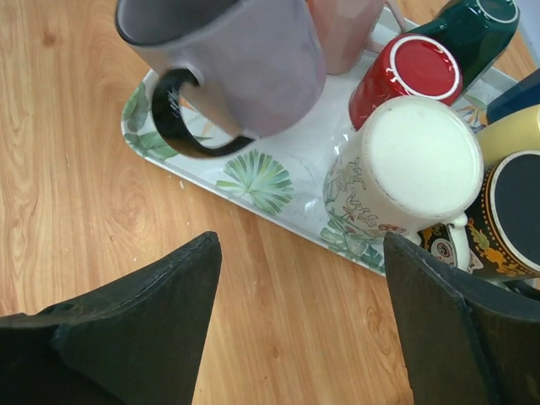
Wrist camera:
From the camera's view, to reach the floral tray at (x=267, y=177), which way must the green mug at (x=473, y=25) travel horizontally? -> left
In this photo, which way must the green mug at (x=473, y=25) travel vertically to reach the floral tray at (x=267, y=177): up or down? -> down
